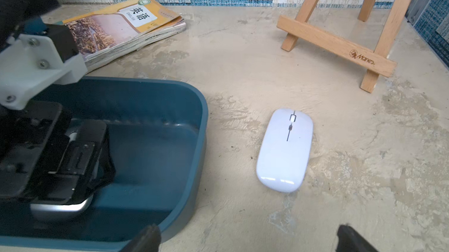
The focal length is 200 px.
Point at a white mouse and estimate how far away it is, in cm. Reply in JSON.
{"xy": [286, 144], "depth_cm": 24.0}
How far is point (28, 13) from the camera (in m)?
0.117
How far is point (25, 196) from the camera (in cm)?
13.8
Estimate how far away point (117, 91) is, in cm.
25.0
